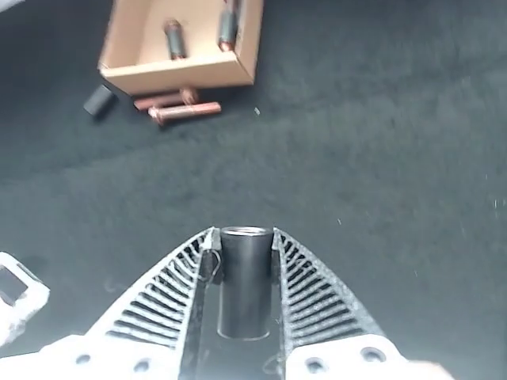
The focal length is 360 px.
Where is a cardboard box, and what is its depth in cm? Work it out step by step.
Location: (129, 70)
Endpoints: (103, 47), (257, 47)
Span in the image = 257 - 103 = 154 px
Real span ≈ 16.5 cm
Depth = focal length * real span / span in the image = 360 * 16.5 / 154 = 38.6 cm
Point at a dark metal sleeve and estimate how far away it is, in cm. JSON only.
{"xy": [245, 290], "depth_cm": 12.5}
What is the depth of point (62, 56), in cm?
48.5
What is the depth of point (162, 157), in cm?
37.7
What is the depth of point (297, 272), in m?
0.11
